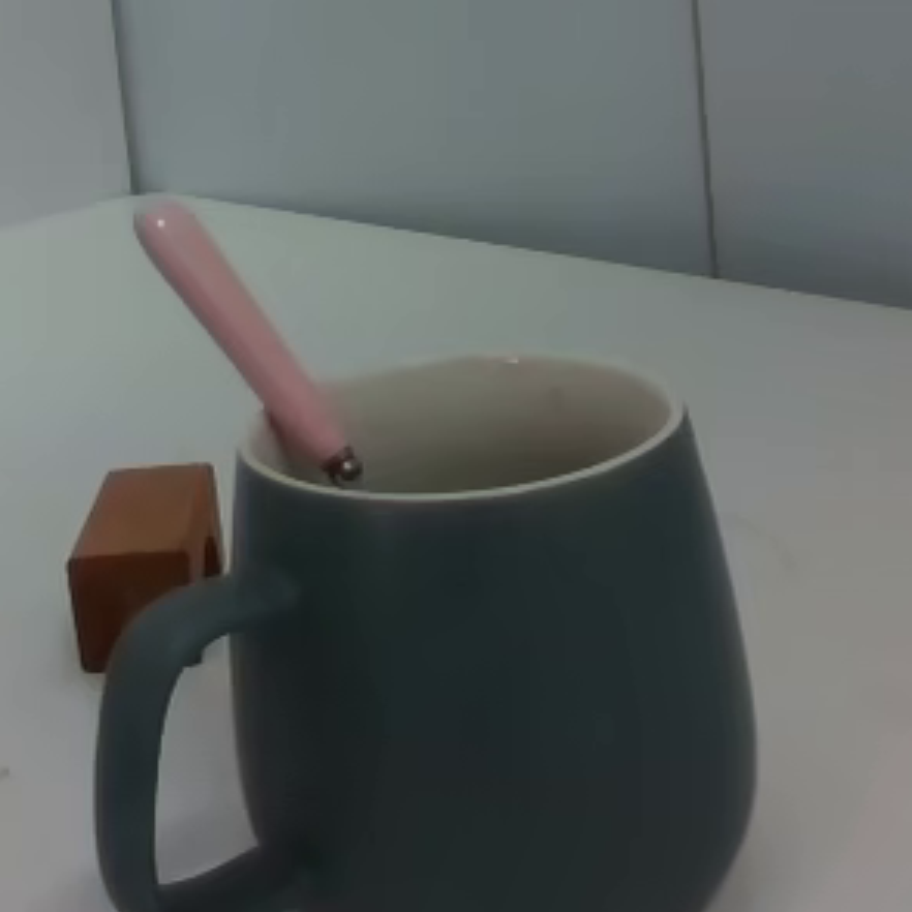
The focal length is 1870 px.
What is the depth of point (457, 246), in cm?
85.8
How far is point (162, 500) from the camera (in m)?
0.480
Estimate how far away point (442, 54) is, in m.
0.864
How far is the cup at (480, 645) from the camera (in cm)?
31.7
